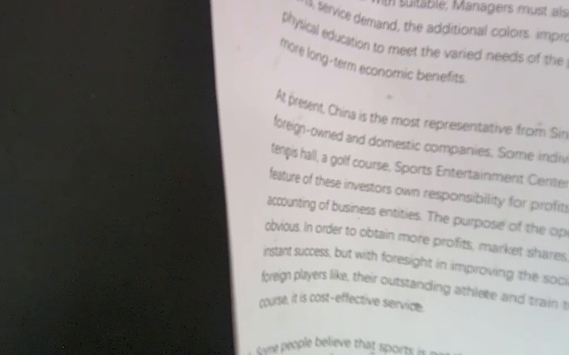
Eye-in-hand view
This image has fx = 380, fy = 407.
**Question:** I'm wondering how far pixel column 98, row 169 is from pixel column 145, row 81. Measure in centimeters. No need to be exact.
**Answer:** 2 centimeters.

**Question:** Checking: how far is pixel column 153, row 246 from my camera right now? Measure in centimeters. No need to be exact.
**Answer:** 9 centimeters.

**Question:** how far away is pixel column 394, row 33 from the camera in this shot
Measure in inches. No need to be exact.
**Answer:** 4 inches.

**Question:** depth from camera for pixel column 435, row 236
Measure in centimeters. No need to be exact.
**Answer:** 10 centimeters.

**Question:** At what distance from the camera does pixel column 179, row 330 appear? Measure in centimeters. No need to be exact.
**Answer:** 10 centimeters.

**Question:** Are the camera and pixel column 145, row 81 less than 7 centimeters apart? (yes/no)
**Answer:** No.

